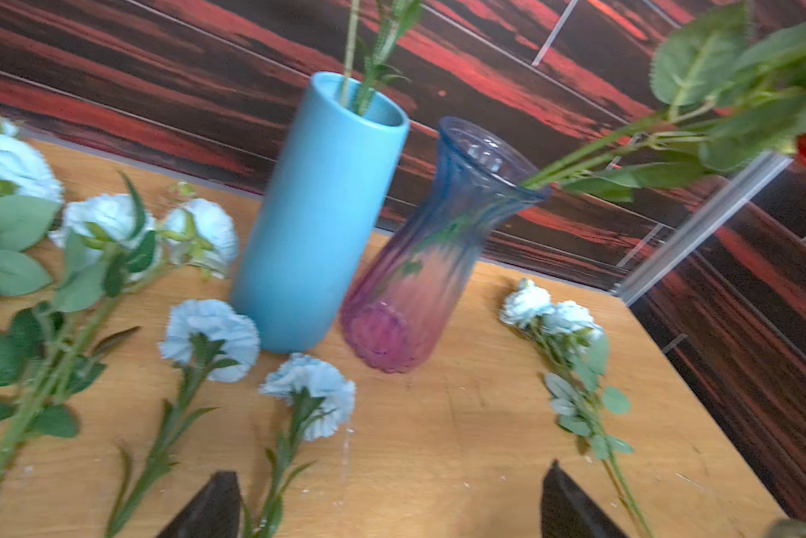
Left or right in the image: which way should the blue vase at (x=322, y=204) be moved to line up with the gripper?
right
In the wrist camera's frame, what's the left/right, up/down and forward/back translation from the purple vase at (x=400, y=302) to the blue vase at (x=322, y=204)? I need it in cm. Use signs: + is right and down and forward.
-5.8, -7.0, -8.2
